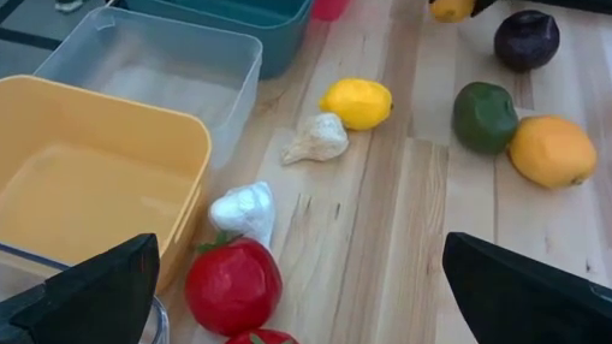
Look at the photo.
Q: If the image were mistakenly rotated a full 360 degrees, which side of centre would the orange fruit at pixel (551,149) land on, right or left?
A: right
Q: If an ultrasonic sensor beside the lens pinged both, which echo would return first: the red tomatoes at pixel (232,284) or the lemon at pixel (357,102)?
A: the red tomatoes
Q: For the orange fruit at pixel (551,149) to be deleted by the crop, which half of the frame should be trimmed off, right or left?
A: right
Q: Suppose a sound pulse were emitted from the camera. Which would it hit sooner, the lemon at pixel (357,102) or the red tomatoes at pixel (232,284)?
A: the red tomatoes
Q: If the image is given a quarter turn clockwise, would the lemon at pixel (357,102) end up below or above the red tomatoes at pixel (232,284)?
A: below
Q: In the camera view, which side of the lemon at pixel (357,102), right or left, faces away from the gripper?
A: right
